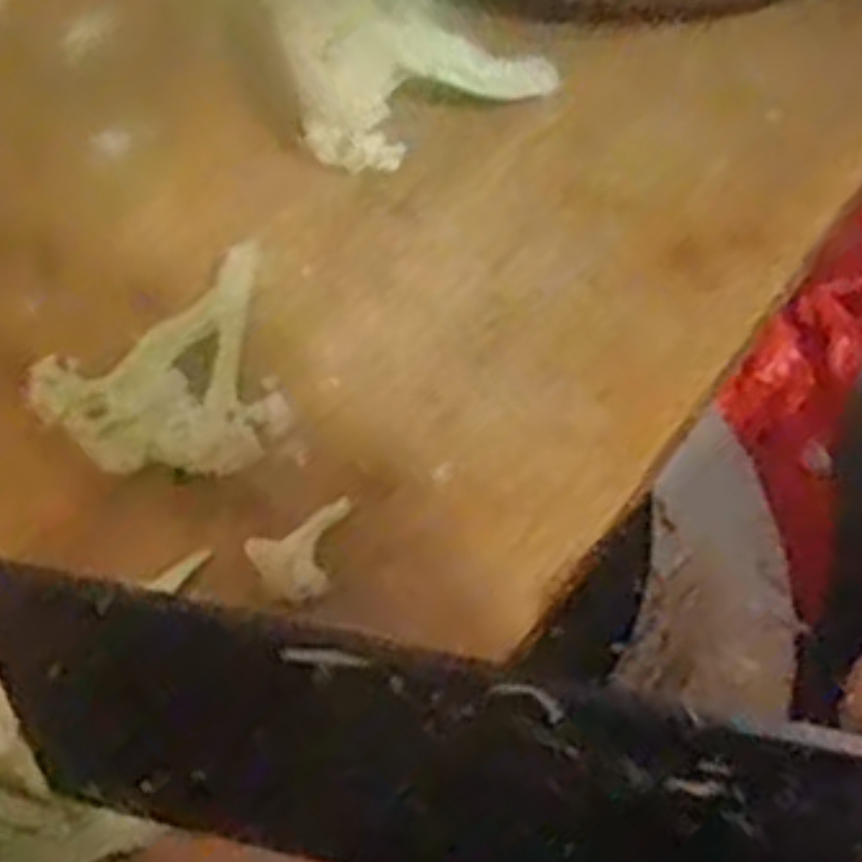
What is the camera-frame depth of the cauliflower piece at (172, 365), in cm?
47.1
